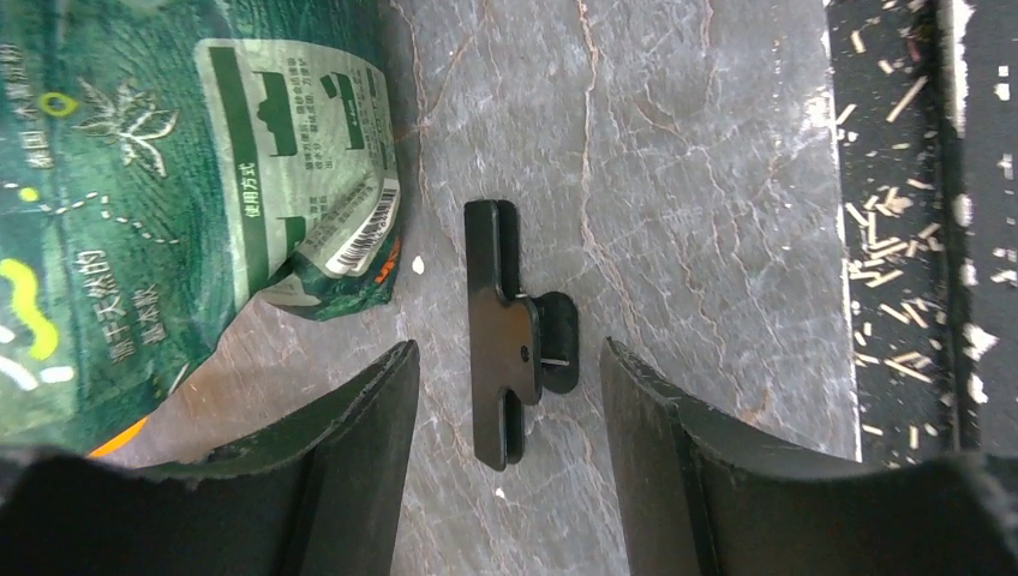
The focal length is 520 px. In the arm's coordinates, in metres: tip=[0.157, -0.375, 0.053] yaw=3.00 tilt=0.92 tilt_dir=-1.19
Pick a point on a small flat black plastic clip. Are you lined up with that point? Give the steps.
Small flat black plastic clip: pixel (492, 301)
Spot straight below the gripper: (566, 334)
Offset right in the image ≈ -0.027 m
Offset up in the image ≈ 0.010 m
Image right, in the arm's axes = (cos(yaw), sin(yaw)) = (cos(3.00), sin(3.00)) = (-0.990, 0.141)
Image up, in the arm's axes = (-sin(yaw), cos(yaw)) = (-0.141, -0.990)
Move = offset right × image right + offset up × image up = -0.027 × (-0.990, 0.141) + 0.010 × (-0.141, -0.990) = (0.025, -0.014) m
Goal = tip + move = (0.157, -0.375) + (0.025, -0.014) = (0.182, -0.389) m
Length of the move = √(0.025² + (-0.014)²) = 0.029 m
Lined up (within 0.02 m)? 0.029 ≥ 0.02, so no
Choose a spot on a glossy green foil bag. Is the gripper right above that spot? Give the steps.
Glossy green foil bag: pixel (121, 216)
Spot straight below the gripper: (566, 334)
Offset right in the image ≈ -0.065 m
Offset up in the image ≈ 0.039 m
Image right, in the arm's axes = (cos(yaw), sin(yaw)) = (cos(3.00), sin(3.00)) = (-0.990, 0.141)
Image up, in the arm's axes = (-sin(yaw), cos(yaw)) = (-0.141, -0.990)
Move = offset right × image right + offset up × image up = -0.065 × (-0.990, 0.141) + 0.039 × (-0.141, -0.990) = (0.059, -0.048) m
Goal = tip + move = (0.157, -0.375) + (0.059, -0.048) = (0.216, -0.423) m
Length of the move = √(0.059² + (-0.048)²) = 0.076 m
Lined up (within 0.02 m)? 0.076 ≥ 0.02, so no
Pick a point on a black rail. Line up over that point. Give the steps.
Black rail: pixel (900, 240)
Spot straight below the gripper: (566, 334)
Offset right in the image ≈ 0.092 m
Offset up in the image ≈ 0.033 m
Image right, in the arm's axes = (cos(yaw), sin(yaw)) = (cos(3.00), sin(3.00)) = (-0.990, 0.141)
Image up, in the arm's axes = (-sin(yaw), cos(yaw)) = (-0.141, -0.990)
Move = offset right × image right + offset up × image up = 0.092 × (-0.990, 0.141) + 0.033 × (-0.141, -0.990) = (-0.096, -0.020) m
Goal = tip + move = (0.157, -0.375) + (-0.096, -0.020) = (0.061, -0.395) m
Length of the move = √((-0.096)² + (-0.020)²) = 0.098 m
Lined up before the move (within 0.02 m)? 0.098 ≥ 0.02, so no
